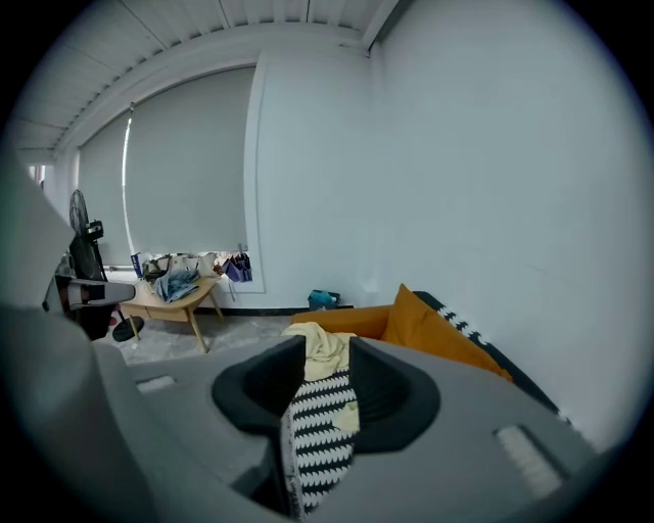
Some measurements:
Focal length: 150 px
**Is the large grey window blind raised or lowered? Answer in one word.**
Lowered

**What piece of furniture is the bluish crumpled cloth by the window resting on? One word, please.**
Table

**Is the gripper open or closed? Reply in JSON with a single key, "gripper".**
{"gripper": "closed"}

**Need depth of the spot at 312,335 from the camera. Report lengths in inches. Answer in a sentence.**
The spot at 312,335 has a depth from the camera of 23.9 in.

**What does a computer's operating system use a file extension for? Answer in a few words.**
Identifying the file type

